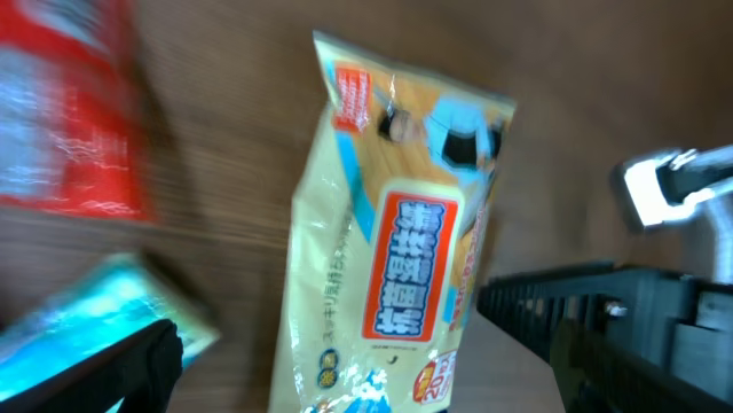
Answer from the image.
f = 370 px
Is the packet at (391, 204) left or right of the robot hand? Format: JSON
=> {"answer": "right"}
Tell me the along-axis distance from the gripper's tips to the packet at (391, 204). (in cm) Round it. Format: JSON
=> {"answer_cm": 11}
